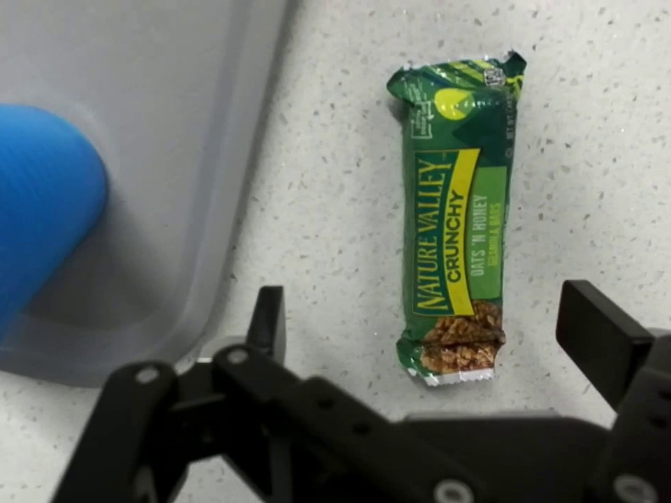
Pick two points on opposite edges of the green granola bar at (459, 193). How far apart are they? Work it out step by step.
Actual size ≈ 12.6 cm
Opposite edges: (455, 61), (467, 380)
Size in pixels = √((467 - 455)² + (380 - 61)²) = 319 px
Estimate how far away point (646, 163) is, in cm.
21.5
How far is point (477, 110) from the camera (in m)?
0.179
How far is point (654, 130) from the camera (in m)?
0.211
